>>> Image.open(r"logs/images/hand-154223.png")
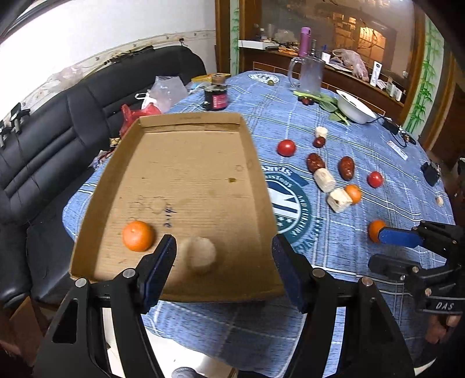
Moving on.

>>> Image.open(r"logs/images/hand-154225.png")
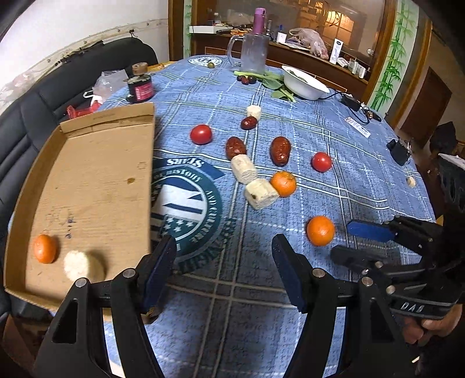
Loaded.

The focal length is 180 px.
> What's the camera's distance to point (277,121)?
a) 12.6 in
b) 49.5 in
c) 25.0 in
a)
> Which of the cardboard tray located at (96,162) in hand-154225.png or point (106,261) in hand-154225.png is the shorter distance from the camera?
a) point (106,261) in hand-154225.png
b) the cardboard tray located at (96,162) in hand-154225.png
a)
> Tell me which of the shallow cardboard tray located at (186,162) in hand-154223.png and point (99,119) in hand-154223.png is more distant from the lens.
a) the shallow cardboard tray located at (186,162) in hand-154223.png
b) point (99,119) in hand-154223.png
b)
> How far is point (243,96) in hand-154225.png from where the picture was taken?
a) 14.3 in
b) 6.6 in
a)
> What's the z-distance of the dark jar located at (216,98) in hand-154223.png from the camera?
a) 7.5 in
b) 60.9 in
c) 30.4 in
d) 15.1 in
d)
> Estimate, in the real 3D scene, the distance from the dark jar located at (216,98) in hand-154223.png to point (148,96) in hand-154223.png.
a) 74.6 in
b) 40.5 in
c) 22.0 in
c)
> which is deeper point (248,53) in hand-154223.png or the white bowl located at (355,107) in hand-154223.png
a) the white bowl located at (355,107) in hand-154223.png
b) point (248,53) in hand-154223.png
b)
